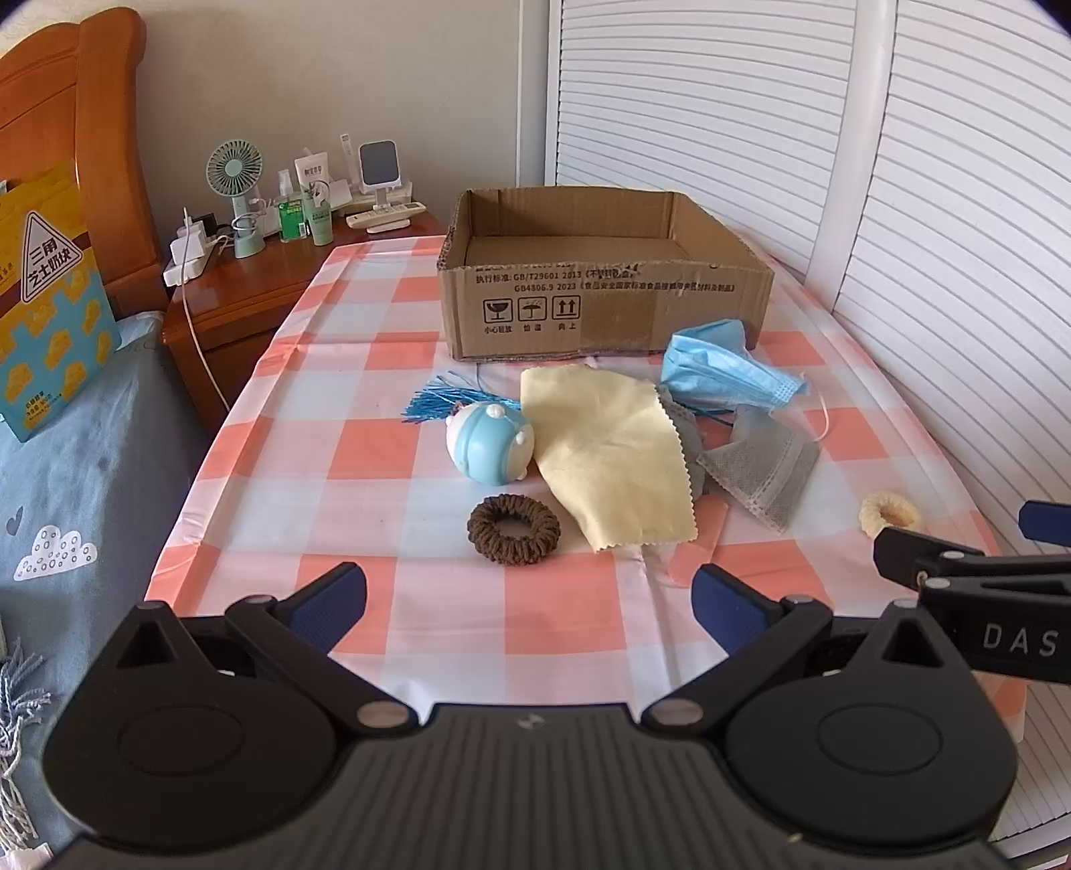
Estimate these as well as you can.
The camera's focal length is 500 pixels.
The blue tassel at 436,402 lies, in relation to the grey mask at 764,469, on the left side of it in the image.
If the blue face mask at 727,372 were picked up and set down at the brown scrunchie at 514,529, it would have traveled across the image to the left.
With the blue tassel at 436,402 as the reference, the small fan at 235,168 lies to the left in the picture.
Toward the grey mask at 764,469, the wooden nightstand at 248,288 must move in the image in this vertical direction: down.
